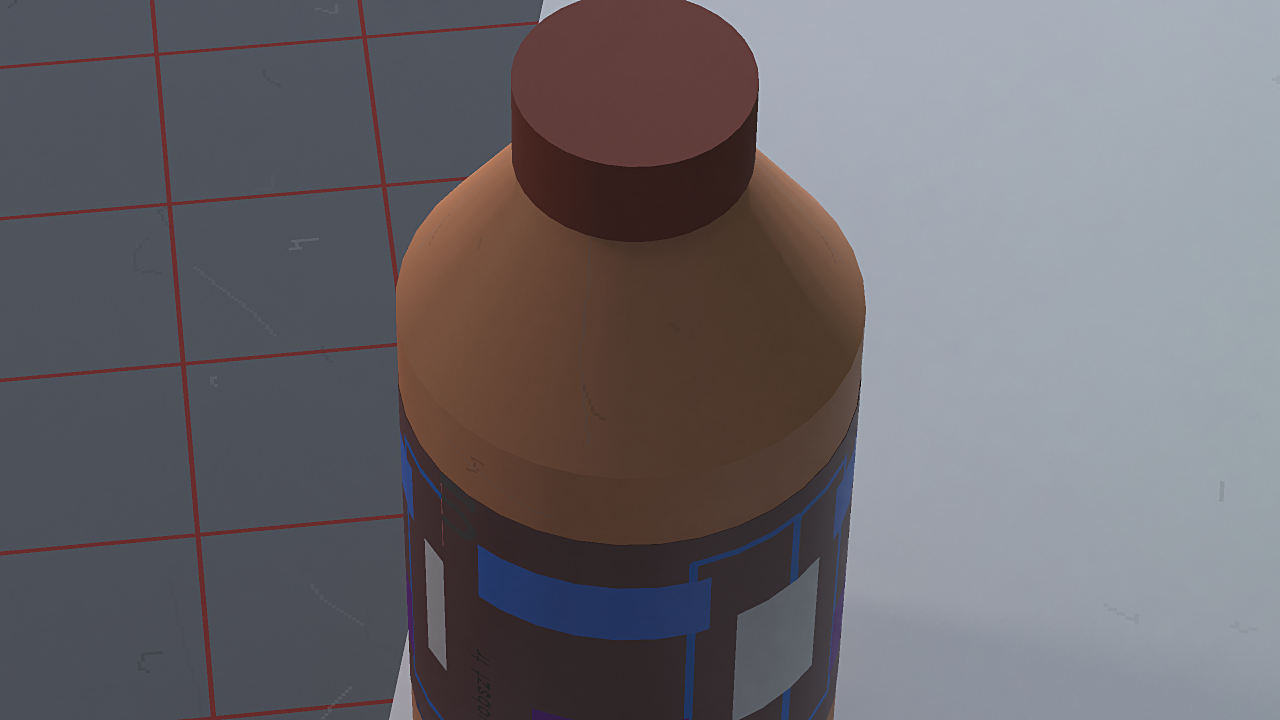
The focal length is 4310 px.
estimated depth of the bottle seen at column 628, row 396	527mm
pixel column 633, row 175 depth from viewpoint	512mm
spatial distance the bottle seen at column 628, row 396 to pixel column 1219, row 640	138mm
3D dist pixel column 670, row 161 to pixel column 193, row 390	168mm
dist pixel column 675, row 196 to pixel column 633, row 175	7mm
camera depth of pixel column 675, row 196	515mm
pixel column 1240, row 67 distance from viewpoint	708mm
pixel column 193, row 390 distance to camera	660mm
